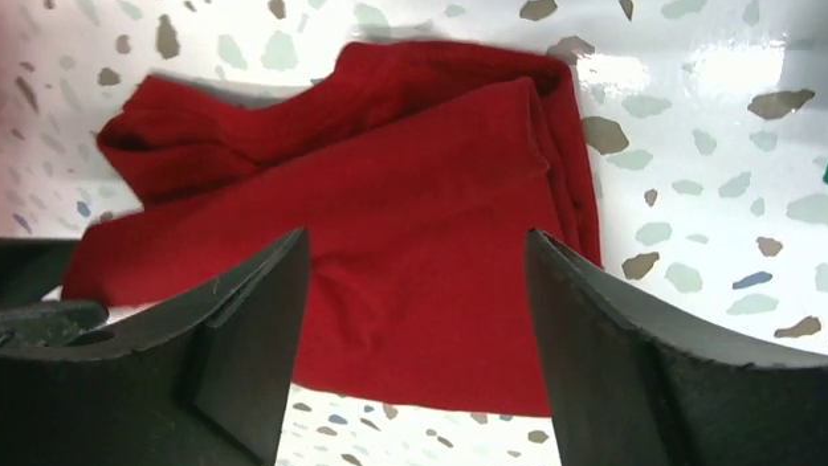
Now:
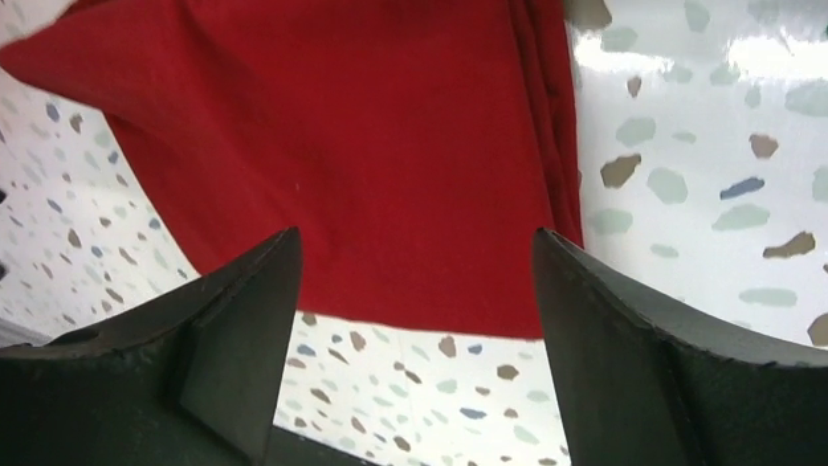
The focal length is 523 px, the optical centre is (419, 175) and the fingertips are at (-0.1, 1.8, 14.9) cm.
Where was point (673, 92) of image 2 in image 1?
[686, 202]
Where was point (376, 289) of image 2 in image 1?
[416, 375]
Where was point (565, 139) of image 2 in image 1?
[589, 242]
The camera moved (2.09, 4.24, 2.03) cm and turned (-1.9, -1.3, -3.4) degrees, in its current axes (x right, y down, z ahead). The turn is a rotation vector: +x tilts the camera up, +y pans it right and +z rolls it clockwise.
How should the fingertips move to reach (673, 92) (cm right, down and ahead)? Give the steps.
In image 1: (686, 202)
Lens distortion: small
Without the rotation = (686, 202) rotated by (1.9, 1.3, 3.4) degrees = (699, 201)
Disparity in y = 201 - 92 = 109 px
Pixels from centre = 201 - 175 = 26 px
Depth = (focal length × move down - pixels from centre × move ahead) / disparity = (523 × 4.24 - 26 × 2.03) / 109 = (2217.52 - 52.78) / 109 = 2164.74 / 109 = 19.9 cm
Right of the camera = (x - centre x) × depth / focal length = (673 - 419) × 19.9 / 523 = 9.7 cm
Down from the camera = (y - centre y) × depth / focal length = (92 - 175) × 19.9 / 523 = -3.2 cm
From the fingertips = (right, down, depth) - fingertips = (9.7, -3.2, 19.9) - (-0.1, 1.8, 14.9) = (9.8, -5.0, 5.0) cm
Would the fingertips close on that exact spot? no
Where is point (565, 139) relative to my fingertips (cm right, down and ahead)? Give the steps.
In image 1: (589, 242)
Lens distortion: small
Without the rotation = (589, 242) rotated by (1.9, 1.3, 3.4) degrees = (598, 235)
Disparity in y = 235 - 139 = 96 px
Pixels from centre = 235 - 175 = 60 px
Depth = (focal length × move down - pixels from centre × move ahead) / disparity = (523 × 4.24 - 60 × 2.03) / 96 = (2217.52 - 121.8) / 96 = 2095.72 / 96 = 21.8 cm
Right of the camera = (x - centre x) × depth / focal length = (565 - 419) × 21.8 / 523 = 6.1 cm
Down from the camera = (y - centre y) × depth / focal length = (139 - 175) × 21.8 / 523 = -1.5 cm
From the fingertips = (right, down, depth) - fingertips = (6.1, -1.5, 21.8) - (-0.1, 1.8, 14.9) = (6.2, -3.3, 6.9) cm
Would the fingertips close on that exact spot? no
